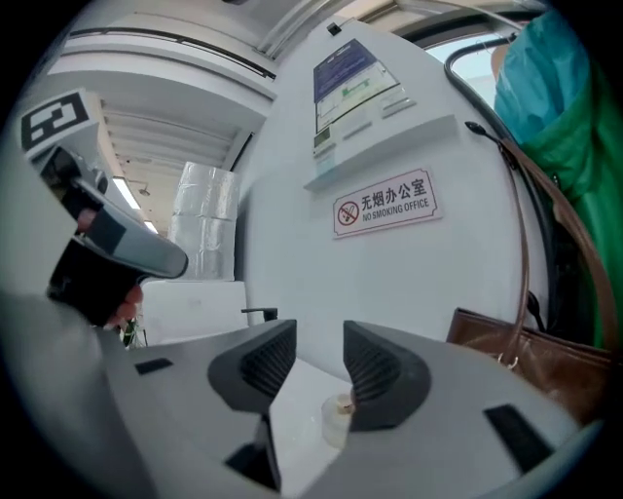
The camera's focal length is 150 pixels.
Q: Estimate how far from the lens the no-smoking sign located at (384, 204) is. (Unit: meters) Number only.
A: 0.295
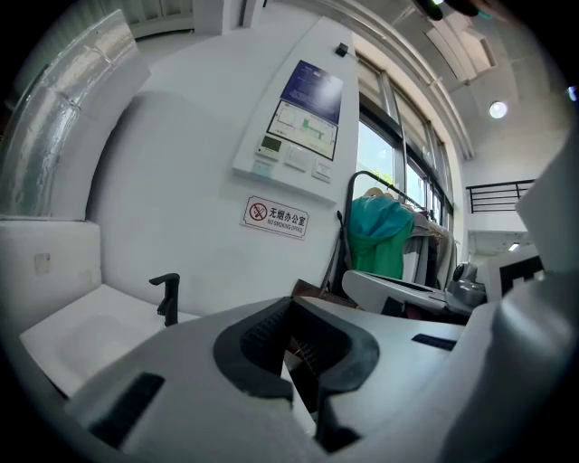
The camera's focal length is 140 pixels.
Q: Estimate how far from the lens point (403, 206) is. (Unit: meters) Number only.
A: 0.483
